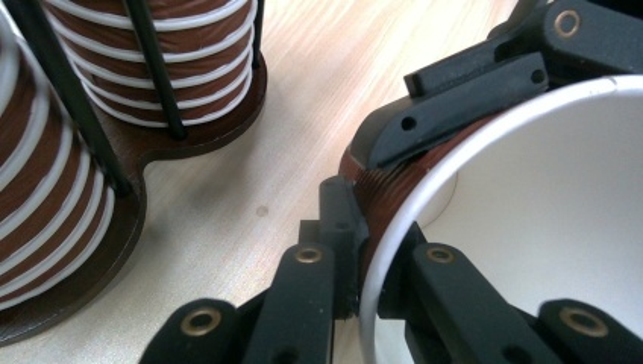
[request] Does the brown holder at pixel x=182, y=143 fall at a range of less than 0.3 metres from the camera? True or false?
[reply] true
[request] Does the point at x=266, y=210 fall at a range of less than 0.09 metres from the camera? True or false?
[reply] false
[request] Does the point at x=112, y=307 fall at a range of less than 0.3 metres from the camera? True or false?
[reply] true
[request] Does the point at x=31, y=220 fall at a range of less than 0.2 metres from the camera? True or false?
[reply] true
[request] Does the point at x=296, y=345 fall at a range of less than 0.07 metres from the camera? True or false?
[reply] true
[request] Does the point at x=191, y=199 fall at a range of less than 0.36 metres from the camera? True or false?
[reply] true
